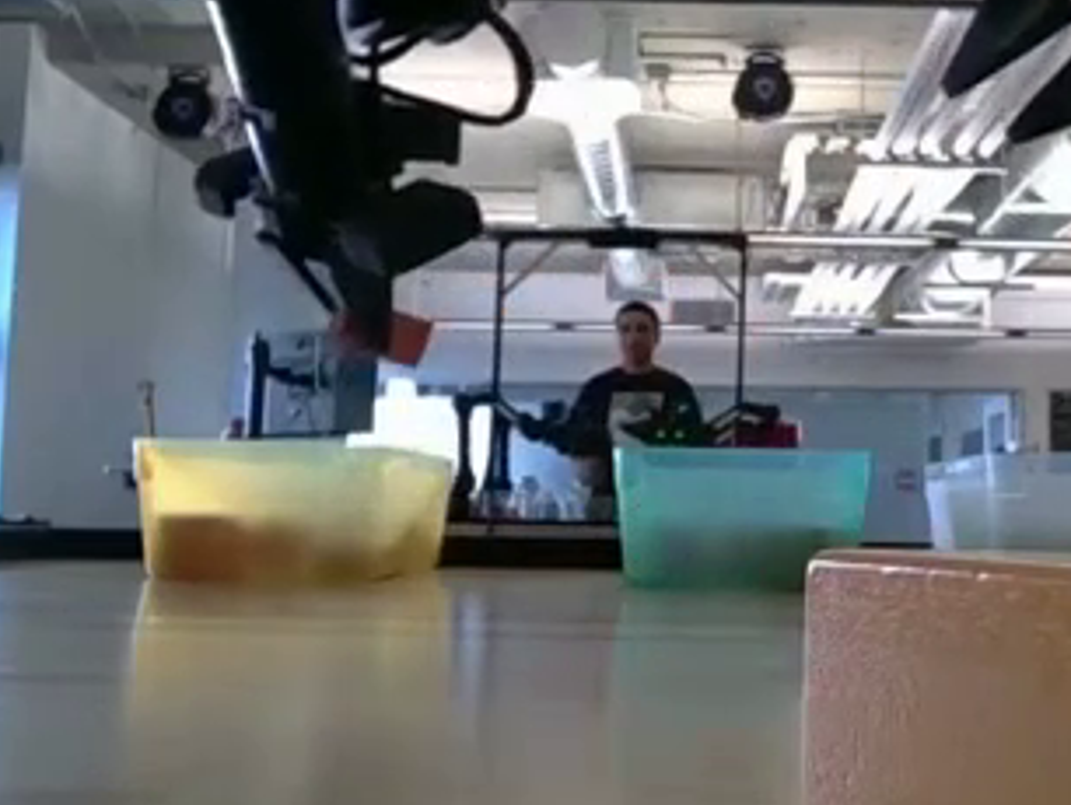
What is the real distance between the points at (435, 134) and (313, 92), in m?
0.08
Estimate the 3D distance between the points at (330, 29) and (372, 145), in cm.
6.3
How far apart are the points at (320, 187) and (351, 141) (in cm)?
2.8
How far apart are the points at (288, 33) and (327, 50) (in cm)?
2.1
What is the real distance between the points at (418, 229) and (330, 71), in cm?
9.4
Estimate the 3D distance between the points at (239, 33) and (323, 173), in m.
0.07
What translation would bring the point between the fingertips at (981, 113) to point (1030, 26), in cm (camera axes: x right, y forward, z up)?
0.4, -7.0, 2.0
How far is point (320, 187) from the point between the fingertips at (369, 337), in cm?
10.6
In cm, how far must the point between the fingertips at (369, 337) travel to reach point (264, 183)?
10.6
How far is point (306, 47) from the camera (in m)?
0.55
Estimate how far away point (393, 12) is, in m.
0.57
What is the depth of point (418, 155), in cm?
61.6
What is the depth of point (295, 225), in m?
0.62
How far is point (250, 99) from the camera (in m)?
0.56
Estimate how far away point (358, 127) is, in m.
0.58
